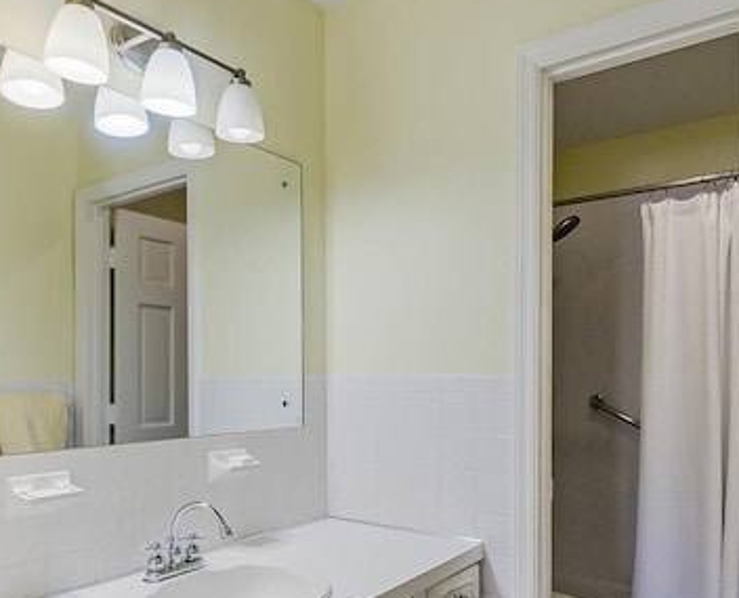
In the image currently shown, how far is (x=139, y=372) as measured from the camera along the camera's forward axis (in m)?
1.63

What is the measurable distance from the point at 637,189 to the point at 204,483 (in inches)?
86.9

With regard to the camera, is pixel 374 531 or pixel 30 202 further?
pixel 374 531

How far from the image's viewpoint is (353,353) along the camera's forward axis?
2134mm

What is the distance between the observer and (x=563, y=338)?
10.5ft

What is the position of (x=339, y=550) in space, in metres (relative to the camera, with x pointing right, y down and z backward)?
(-0.09, 0.69, -1.74)

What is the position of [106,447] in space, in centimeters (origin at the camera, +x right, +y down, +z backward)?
(-63, 36, -148)

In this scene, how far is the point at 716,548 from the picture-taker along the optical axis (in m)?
2.44

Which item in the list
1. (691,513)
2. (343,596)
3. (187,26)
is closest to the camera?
(343,596)

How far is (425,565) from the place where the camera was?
1613 mm

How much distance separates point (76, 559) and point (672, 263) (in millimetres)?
2358

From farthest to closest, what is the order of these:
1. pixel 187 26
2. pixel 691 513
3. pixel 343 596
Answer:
pixel 691 513 > pixel 187 26 > pixel 343 596

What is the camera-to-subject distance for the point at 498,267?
1885 millimetres

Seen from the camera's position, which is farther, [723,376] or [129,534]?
[723,376]

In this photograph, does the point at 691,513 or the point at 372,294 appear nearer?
the point at 372,294

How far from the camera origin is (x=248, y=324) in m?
1.96

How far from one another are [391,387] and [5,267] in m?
1.15

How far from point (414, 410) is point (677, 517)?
1.27 metres

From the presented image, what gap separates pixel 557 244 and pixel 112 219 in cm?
223

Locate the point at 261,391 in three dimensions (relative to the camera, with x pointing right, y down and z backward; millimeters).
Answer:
(-338, 289, -1965)

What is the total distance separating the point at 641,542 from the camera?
2.59m

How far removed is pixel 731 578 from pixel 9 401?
2444 mm

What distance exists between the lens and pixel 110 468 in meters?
1.48
